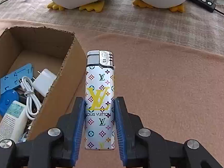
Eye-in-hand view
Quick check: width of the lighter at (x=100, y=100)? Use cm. It measures about 2.1cm.
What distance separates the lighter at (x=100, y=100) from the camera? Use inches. About 4.4in.
